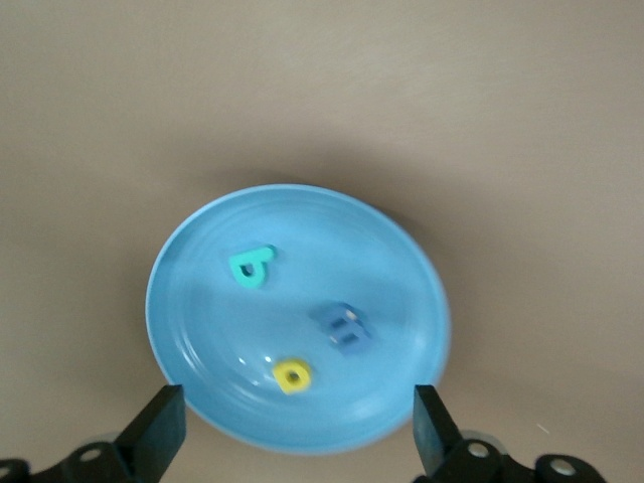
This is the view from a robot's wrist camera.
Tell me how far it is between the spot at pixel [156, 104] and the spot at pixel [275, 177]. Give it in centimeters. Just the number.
9
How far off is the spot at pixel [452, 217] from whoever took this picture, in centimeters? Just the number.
25
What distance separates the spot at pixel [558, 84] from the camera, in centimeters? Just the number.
22
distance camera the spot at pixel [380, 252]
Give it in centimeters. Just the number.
25
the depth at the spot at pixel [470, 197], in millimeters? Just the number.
244
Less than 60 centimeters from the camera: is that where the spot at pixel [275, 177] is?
yes
